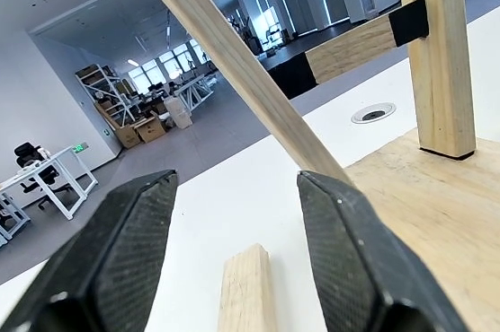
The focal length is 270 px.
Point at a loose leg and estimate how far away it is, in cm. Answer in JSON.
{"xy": [246, 312], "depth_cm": 17.3}
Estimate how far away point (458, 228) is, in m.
0.16
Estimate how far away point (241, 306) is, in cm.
17.9
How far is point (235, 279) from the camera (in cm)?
20.4
